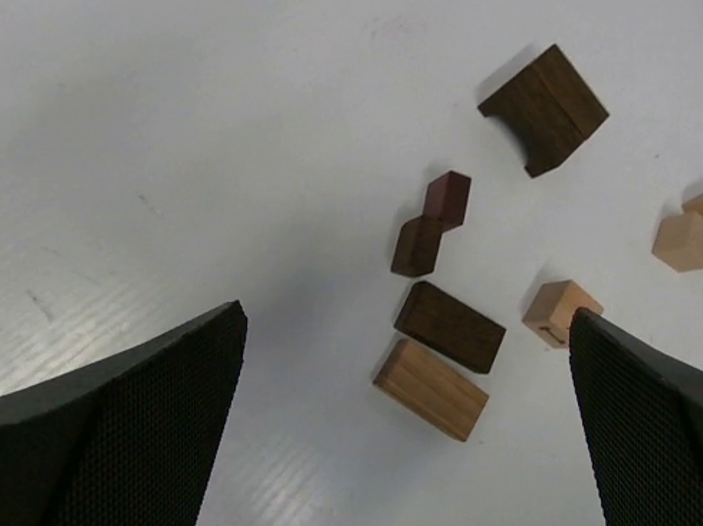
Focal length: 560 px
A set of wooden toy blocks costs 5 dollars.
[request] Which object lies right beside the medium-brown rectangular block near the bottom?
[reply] A darker brown rectangular block lies right next to it.
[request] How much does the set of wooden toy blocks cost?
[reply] 5 dollars
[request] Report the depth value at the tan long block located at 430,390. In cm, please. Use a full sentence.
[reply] Measured from the camera, the tan long block located at 430,390 is 30.2 centimetres away.
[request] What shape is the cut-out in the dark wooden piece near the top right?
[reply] It is a curved, arch-like notch.
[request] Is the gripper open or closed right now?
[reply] Open
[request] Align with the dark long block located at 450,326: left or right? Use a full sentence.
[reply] With respect to the fingers, the dark long block located at 450,326 is located on the right.
